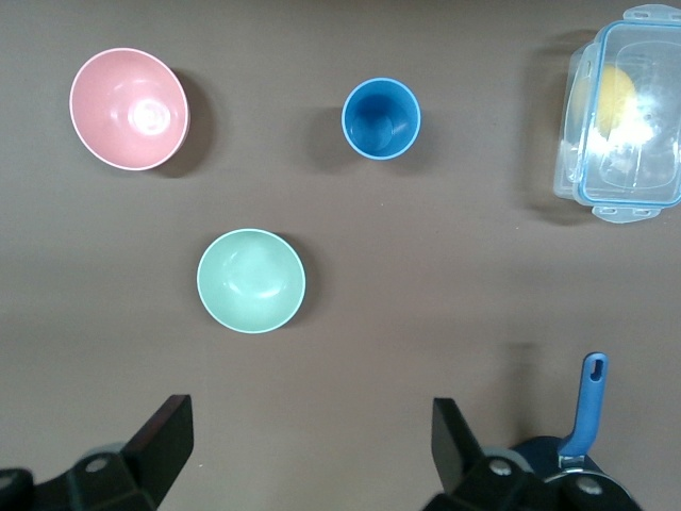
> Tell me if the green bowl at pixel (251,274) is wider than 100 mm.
yes
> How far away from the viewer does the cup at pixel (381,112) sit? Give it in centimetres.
51.7 cm
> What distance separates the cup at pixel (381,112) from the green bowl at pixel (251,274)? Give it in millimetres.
273 mm
